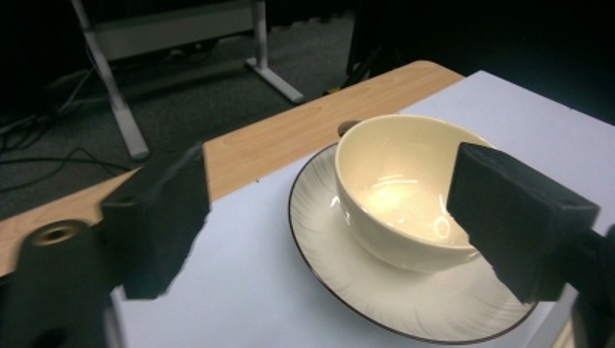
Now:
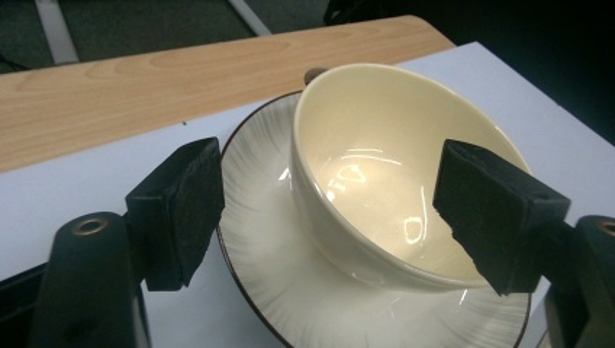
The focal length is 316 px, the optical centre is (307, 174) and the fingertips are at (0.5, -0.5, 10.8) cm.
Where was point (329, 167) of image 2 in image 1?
[367, 193]
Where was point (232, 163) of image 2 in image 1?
[297, 201]
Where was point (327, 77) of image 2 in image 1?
[353, 131]
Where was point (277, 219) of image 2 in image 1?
[335, 237]
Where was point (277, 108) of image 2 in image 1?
[322, 158]
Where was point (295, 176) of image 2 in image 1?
[342, 198]
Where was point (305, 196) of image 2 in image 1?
[351, 210]
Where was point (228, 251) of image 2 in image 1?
[307, 258]
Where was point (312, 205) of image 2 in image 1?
[356, 214]
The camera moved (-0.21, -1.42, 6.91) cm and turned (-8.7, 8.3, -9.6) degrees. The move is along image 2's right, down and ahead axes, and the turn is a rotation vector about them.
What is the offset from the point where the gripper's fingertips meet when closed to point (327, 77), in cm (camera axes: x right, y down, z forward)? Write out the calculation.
In image 1: (353, 131)
Lens distortion: small
With the camera's turn undone = (353, 131) rotated by (8.7, -8.3, 9.6) degrees = (318, 86)
Shift in x = 318 - 327 = -9 px, too small to triangulate
Depth: about 15.7 cm
Right of the camera = (x - centre x) * depth / focal length = (327 - 307) * 15.7 / 316 = 1.0 cm
Down from the camera = (y - centre y) * depth / focal length = (77 - 174) * 15.7 / 316 = -4.8 cm
Offset = (right, down, depth) - fingertips = (1.0, -4.8, 15.7) - (0.5, -0.5, 10.8) = (0.5, -4.3, 4.9) cm
Is that point where the fingertips would close? no
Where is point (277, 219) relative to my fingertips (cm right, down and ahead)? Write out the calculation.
In image 1: (335, 237)
Lens distortion: small
With the camera's turn undone = (335, 237) rotated by (8.7, -8.3, 9.6) degrees = (282, 188)
Shift in y = 188 - 219 = -31 px
Pixels from centre = 188 - 174 = 14 px
Depth = (focal length * move down - pixels from centre * move ahead) / shift = (316 * (-1.42) - 14 * 6.91) / (-31) = (-448.72 - 96.74) / (-31) = -545.46 / (-31) = 17.6 cm
Right of the camera = (x - centre x) * depth / focal length = (277 - 307) * 17.6 / 316 = -1.7 cm
Down from the camera = (y - centre y) * depth / focal length = (219 - 174) * 17.6 / 316 = 2.5 cm
Offset = (right, down, depth) - fingertips = (-1.7, 2.5, 17.6) - (0.5, -0.5, 10.8) = (-2.2, 3.0, 6.8) cm
Is that point where the fingertips would close? no
